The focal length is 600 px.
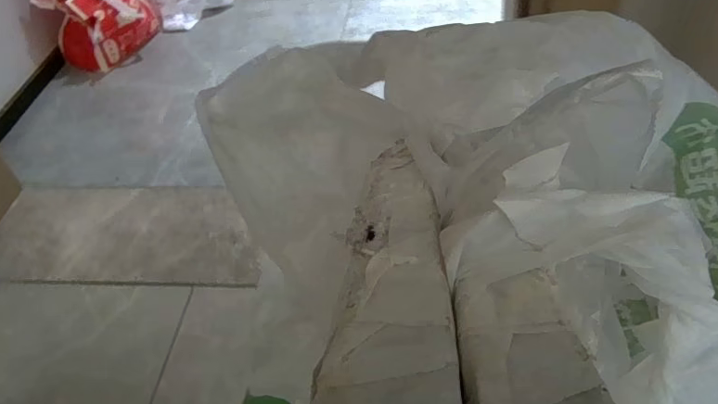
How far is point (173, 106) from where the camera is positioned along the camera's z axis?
1458 millimetres

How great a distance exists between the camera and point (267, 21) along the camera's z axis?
1.712 metres

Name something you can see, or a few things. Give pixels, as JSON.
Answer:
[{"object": "trash bag", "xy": [576, 137]}]

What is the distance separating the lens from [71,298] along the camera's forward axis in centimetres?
106.2

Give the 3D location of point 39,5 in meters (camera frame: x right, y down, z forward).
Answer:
(-0.773, -0.477, 1.473)

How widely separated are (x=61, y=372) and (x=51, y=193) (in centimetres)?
45.7

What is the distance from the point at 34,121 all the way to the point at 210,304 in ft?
2.593

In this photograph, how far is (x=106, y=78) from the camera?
5.200 ft

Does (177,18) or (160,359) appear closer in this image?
(160,359)

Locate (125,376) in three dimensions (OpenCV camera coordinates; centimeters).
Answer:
(-35.9, 26.9, 93.9)

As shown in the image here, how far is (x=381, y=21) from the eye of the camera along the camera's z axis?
1649 millimetres

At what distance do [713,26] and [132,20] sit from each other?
4.717ft

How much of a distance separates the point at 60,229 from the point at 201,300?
1.227 ft

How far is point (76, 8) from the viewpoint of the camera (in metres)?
1.457

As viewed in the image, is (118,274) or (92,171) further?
(92,171)

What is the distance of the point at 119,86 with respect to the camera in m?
1.547

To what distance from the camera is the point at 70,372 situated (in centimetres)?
95.6

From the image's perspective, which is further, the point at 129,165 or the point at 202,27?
the point at 202,27
